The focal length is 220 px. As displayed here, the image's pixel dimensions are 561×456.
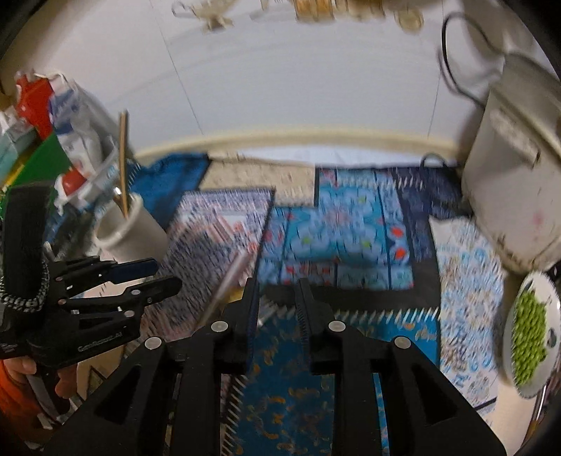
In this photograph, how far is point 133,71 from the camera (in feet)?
0.868

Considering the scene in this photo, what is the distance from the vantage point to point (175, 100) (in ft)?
1.082

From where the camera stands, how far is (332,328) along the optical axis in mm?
76

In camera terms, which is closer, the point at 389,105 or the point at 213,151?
the point at 389,105

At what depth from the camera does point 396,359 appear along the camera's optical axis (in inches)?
2.20

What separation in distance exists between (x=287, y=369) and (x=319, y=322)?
0.507 ft

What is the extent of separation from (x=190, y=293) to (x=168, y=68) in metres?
0.380

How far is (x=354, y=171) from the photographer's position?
0.333 metres

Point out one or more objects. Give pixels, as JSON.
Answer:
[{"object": "white appliance", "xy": [515, 189]}]

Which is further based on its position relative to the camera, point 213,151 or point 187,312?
point 213,151

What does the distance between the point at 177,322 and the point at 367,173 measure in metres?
0.361

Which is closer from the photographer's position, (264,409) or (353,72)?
(264,409)

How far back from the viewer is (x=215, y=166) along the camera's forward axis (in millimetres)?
405

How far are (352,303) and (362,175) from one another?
0.208 metres

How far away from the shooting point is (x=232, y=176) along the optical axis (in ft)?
1.232

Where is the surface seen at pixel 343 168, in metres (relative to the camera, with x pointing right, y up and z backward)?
(0.116, 0.106, -0.340)

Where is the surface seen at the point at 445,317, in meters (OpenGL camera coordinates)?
(0.203, -0.101, -0.181)

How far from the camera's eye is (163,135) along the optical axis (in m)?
0.405
